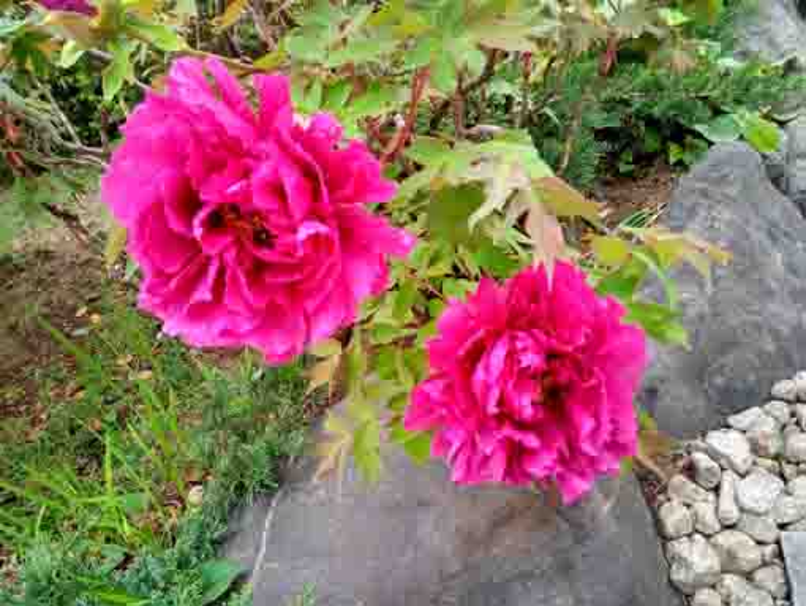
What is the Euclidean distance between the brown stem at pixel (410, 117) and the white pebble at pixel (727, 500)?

Around 0.594 meters

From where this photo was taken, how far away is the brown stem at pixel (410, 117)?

Around 0.751 meters

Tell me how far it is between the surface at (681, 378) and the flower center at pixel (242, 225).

Around 0.719 meters

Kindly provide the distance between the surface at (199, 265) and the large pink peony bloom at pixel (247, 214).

Around 0.046 meters

